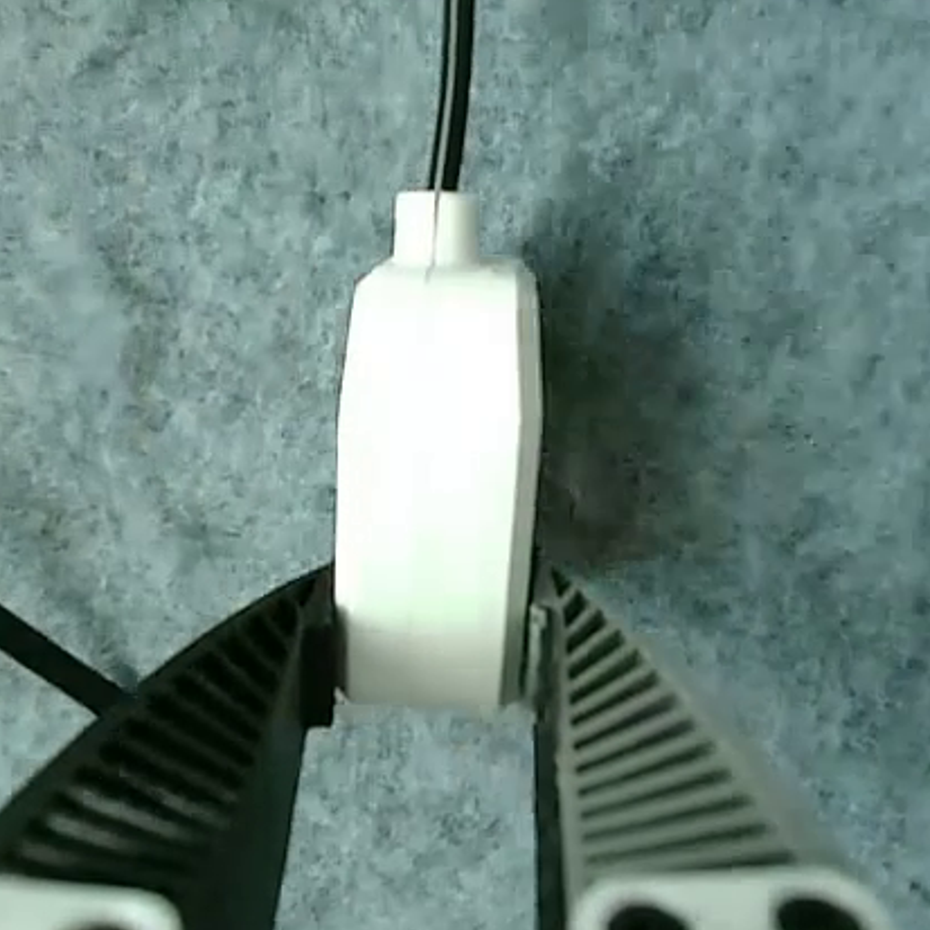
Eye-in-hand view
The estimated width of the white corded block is 2.3 cm.
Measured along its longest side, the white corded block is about 6.1 cm.
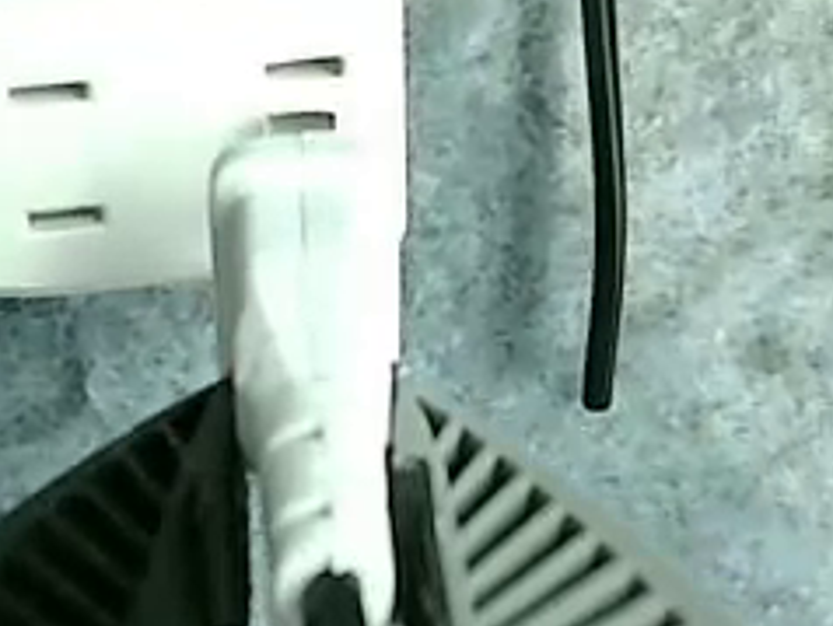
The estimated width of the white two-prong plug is 1.1 cm.
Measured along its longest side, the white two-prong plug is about 3.4 cm.
